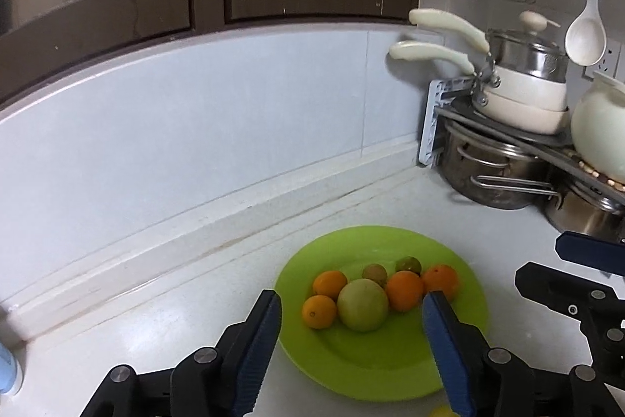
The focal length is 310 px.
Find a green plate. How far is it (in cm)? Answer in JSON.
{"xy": [381, 365], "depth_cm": 25.3}
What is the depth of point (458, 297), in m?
0.31
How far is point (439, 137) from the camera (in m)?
0.53
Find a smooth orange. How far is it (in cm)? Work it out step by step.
Position in the image: (404, 288)
Opposite edges: (399, 271), (411, 309)
Apparent span = sqrt((411 - 399)^2 + (309 - 271)^2) = 40 px
Physical span: about 3.8 cm
Depth = focal length * physical span / apparent span = 310 * 3.8 / 40 = 29.4 cm
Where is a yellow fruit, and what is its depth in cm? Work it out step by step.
Position in the image: (318, 310)
Opposite edges: (301, 311), (336, 311)
Apparent span = 336 - 301 = 35 px
Physical span: about 3.2 cm
Depth = focal length * physical span / apparent span = 310 * 3.2 / 35 = 28.3 cm
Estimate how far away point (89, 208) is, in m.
0.24
